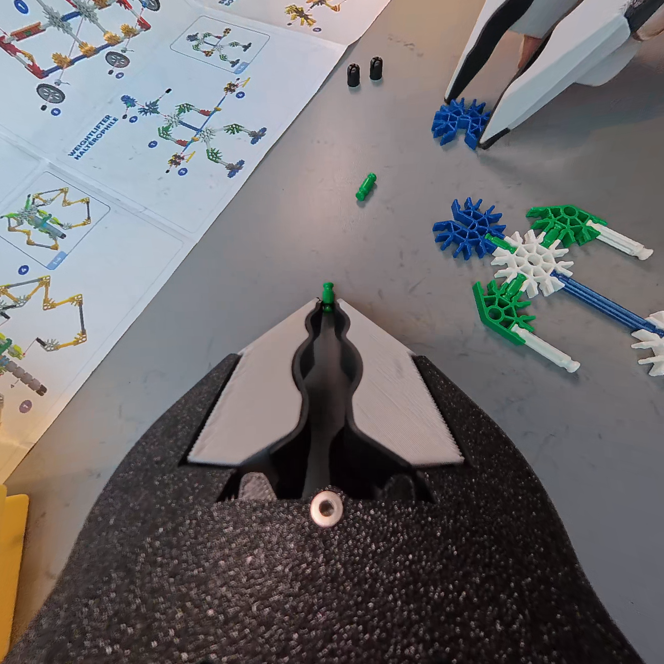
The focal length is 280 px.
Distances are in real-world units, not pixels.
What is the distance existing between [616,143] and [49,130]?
39.1 cm

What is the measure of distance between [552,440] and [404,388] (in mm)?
97

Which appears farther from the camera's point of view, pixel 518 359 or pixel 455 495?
pixel 518 359

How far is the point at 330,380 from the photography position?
14.5 cm

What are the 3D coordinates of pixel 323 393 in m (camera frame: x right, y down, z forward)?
(-0.004, 0.032, 0.144)

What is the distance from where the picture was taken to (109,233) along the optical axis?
0.18m

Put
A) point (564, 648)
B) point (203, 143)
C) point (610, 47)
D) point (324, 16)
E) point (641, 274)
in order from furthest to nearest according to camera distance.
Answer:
point (324, 16)
point (203, 143)
point (641, 274)
point (610, 47)
point (564, 648)

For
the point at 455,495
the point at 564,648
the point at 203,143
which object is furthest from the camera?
the point at 203,143

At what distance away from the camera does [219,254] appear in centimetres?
17.3

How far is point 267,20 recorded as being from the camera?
0.23 meters

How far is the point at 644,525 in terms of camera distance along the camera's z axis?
0.12m

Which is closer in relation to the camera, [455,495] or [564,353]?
[455,495]

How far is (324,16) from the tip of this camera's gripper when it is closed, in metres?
0.25

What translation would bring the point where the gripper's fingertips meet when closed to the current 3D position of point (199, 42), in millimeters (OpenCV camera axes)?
(-110, -225, 77)

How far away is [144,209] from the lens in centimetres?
18.7

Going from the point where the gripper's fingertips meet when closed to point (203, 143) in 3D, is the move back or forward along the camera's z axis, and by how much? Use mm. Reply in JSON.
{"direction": "forward", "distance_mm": 47}

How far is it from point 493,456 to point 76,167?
11.78 inches

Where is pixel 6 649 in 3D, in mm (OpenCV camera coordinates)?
(-138, 135, 119)

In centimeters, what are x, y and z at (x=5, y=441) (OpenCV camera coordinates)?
(-17.5, 5.8, 14.9)

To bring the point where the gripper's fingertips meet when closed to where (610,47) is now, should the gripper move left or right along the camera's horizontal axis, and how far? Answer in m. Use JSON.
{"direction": "right", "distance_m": 0.125}

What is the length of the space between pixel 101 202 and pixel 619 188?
32.6 centimetres

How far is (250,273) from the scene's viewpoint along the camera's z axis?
167 mm

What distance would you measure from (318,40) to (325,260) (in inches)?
7.45

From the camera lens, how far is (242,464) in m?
0.06

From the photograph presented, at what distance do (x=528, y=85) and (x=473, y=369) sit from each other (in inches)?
5.87

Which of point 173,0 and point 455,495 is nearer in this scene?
point 455,495

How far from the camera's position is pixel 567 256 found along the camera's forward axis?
0.15 meters
